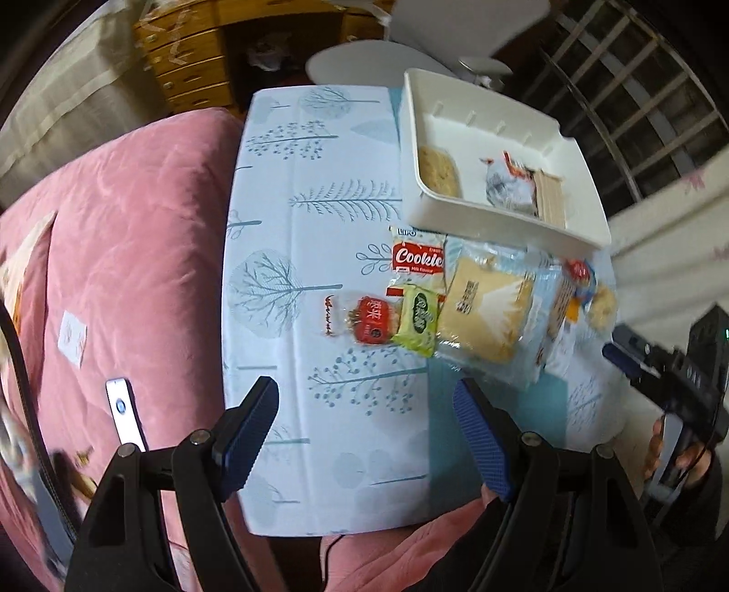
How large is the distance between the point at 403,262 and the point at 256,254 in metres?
0.16

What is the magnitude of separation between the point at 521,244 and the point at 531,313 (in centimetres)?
11.0

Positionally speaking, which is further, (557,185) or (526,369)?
(557,185)

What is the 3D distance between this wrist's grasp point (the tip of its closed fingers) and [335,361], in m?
0.16

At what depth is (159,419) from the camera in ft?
1.18

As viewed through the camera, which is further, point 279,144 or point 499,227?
point 279,144

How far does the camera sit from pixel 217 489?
0.06m

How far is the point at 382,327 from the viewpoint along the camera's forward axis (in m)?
0.27

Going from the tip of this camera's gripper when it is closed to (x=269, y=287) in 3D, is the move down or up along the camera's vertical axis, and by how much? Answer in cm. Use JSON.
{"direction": "up", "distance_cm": 5.8}

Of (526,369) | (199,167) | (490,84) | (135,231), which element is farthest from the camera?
(490,84)

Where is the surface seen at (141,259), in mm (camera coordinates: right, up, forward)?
(-403, 90, 388)

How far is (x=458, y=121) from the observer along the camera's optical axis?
0.37 metres

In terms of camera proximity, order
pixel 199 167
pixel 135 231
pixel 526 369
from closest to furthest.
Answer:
pixel 526 369 < pixel 135 231 < pixel 199 167

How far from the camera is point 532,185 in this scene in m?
0.29

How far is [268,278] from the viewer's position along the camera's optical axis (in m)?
0.29

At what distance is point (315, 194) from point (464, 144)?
0.25 metres

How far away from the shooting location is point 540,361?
0.30m

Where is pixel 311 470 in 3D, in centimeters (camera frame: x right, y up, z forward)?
(-5.5, -17.2, 26.1)

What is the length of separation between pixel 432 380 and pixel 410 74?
403 mm

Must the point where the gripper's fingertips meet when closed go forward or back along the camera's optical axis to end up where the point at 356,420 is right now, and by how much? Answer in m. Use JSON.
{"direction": "forward", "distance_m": 0.147}

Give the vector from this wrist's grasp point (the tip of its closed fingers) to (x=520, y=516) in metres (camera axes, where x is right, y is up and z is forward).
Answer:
(0.036, -0.013, -0.087)

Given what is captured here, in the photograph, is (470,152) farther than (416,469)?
Yes

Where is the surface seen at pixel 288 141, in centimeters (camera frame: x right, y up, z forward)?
(-10.3, 22.9, 32.9)

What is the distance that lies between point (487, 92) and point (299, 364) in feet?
1.50

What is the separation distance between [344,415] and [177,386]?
0.30 metres

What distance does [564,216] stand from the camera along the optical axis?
0.34m

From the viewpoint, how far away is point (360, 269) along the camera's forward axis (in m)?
0.31
